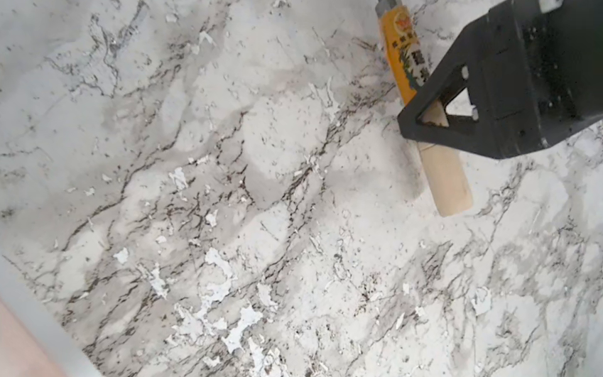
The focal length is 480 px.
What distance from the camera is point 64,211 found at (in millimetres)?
221

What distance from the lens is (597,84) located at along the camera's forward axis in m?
0.211

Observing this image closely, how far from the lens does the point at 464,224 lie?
0.377 metres

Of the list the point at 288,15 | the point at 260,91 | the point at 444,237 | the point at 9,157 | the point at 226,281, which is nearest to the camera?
the point at 9,157

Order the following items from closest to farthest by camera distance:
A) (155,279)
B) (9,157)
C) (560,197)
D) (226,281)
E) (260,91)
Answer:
(9,157), (155,279), (226,281), (260,91), (560,197)

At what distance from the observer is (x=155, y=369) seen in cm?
22.5

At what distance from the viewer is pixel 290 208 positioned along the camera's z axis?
0.289 metres

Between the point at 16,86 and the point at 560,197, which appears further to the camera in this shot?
the point at 560,197

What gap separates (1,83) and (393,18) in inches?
8.65

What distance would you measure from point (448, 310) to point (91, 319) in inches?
9.71

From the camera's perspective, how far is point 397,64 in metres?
0.310

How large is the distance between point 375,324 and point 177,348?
0.437ft

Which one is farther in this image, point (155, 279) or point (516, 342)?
point (516, 342)

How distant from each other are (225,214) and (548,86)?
169mm

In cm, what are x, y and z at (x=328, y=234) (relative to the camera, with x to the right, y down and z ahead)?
(1.7, 2.9, 30.1)

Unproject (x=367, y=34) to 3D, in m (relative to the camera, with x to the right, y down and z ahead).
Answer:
(0.048, -0.100, 0.360)

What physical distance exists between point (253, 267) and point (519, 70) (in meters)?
0.160

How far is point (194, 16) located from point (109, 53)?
56 millimetres

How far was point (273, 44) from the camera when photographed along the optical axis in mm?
310

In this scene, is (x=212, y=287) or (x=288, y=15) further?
(x=288, y=15)

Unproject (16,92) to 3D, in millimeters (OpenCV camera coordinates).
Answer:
(-128, -39, 223)

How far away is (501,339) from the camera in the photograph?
37.3cm

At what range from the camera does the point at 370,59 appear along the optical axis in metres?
0.356
